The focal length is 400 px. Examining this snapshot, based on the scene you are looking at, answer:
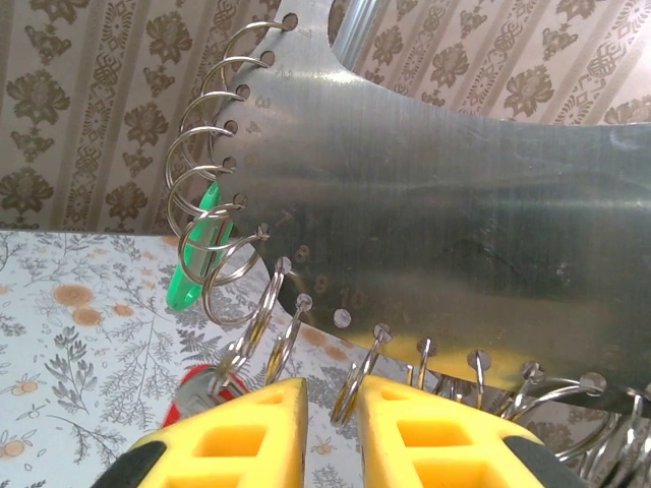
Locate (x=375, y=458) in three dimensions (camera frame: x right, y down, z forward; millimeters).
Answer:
(8, 34, 63)

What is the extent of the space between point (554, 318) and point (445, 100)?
2.138ft

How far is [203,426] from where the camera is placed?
68 mm

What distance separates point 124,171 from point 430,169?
66.7cm

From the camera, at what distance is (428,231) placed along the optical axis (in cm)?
8.5

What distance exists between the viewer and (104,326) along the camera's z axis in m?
0.426

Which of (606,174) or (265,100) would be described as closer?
(606,174)

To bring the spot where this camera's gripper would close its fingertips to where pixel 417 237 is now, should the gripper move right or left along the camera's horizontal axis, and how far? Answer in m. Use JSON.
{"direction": "right", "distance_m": 0.018}

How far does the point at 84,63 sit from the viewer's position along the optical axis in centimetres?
53.2

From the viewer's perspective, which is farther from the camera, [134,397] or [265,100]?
[134,397]

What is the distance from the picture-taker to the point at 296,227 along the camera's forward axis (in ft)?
0.309

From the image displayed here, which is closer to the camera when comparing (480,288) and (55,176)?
(480,288)

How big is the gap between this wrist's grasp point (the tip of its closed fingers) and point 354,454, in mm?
369

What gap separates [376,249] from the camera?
3.48 inches

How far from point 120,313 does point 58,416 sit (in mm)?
148

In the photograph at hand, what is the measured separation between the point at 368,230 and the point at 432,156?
0.021m

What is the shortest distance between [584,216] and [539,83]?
0.589 m

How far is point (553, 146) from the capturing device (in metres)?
0.079

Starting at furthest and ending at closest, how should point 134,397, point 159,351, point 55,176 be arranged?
point 55,176
point 159,351
point 134,397

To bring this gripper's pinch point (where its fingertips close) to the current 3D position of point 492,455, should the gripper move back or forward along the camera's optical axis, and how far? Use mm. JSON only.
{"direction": "back", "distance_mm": 35}

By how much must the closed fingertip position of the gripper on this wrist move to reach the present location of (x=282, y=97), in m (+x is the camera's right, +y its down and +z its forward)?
(-0.012, -0.071, 0.002)

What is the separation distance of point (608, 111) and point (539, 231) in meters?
0.554

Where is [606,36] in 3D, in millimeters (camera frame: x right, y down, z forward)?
(355, -265, 502)

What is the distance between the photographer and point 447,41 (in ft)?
2.146

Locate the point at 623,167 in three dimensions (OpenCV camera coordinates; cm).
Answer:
(5.6, -1.5, 7.5)

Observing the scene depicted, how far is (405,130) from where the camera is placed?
3.43 inches

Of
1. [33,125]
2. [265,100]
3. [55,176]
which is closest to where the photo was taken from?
[265,100]
